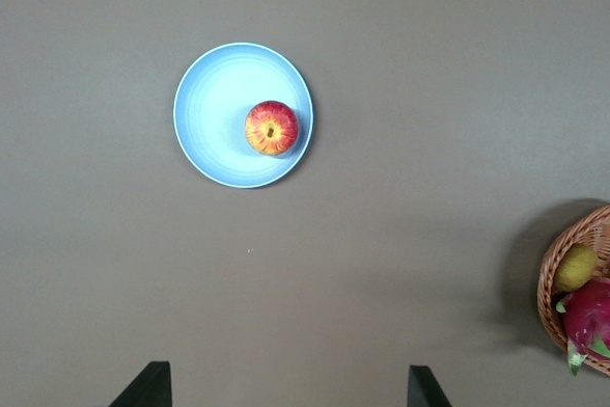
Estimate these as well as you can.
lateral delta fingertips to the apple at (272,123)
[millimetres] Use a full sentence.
Measured left/right from the fingertips, the apple at (272,123) sits 47 millimetres left.

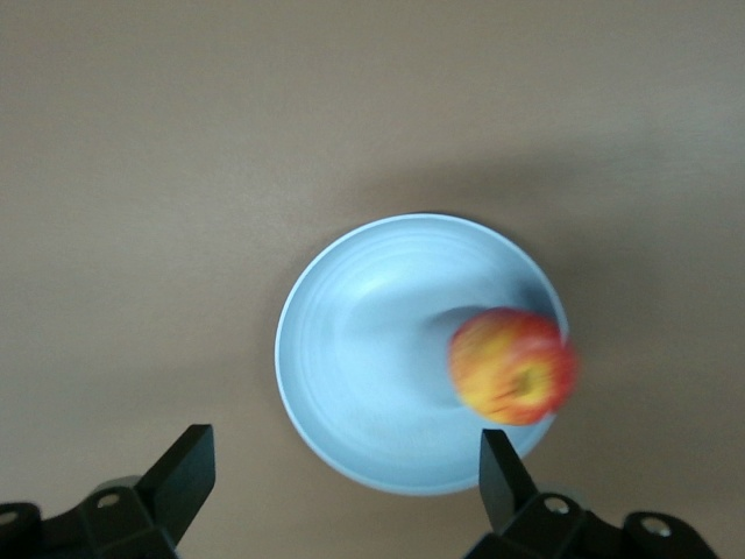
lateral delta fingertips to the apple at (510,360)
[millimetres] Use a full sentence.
Measured left/right from the fingertips, the apple at (510,360) sits 88 millimetres right.

